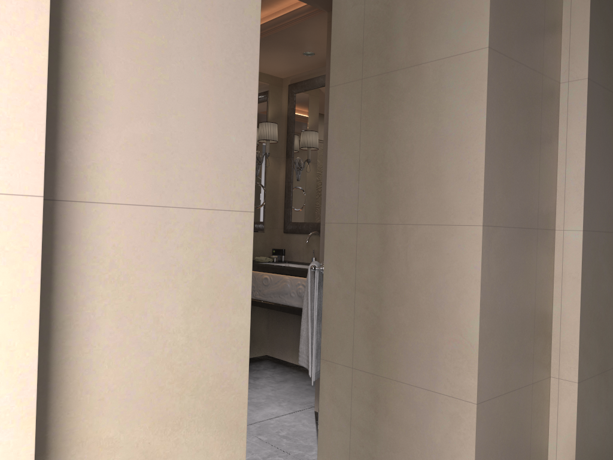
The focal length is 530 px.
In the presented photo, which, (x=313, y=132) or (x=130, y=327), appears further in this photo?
(x=313, y=132)

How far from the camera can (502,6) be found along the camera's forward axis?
1943 millimetres

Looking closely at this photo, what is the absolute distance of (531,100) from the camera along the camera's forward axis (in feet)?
6.94

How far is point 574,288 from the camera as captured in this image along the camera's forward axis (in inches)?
87.7

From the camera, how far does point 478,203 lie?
190cm

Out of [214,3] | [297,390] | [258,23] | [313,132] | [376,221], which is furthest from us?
[313,132]

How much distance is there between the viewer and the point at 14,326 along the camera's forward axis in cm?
78

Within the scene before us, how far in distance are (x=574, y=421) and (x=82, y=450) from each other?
6.60 ft

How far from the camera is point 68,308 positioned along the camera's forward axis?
3.08 feet

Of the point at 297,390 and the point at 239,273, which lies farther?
the point at 297,390

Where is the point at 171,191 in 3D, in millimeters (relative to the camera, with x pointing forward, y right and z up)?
(1068, -272, 78)

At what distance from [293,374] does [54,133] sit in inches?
137

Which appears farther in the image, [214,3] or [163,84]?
[214,3]

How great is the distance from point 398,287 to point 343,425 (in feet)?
2.28

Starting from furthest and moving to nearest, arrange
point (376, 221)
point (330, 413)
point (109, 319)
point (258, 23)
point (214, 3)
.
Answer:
point (330, 413)
point (376, 221)
point (258, 23)
point (214, 3)
point (109, 319)

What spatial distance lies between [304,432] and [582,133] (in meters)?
2.06

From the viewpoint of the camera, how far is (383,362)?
7.21ft

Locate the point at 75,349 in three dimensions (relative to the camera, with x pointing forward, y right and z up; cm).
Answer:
(95, -41, -21)

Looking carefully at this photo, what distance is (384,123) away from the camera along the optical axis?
7.31 ft

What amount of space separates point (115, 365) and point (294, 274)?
9.23 ft

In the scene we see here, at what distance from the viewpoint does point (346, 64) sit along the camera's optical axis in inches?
94.4

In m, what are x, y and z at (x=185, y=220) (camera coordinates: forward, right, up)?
(1.09, -0.25, 0.02)

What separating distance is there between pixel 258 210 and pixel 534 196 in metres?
2.84
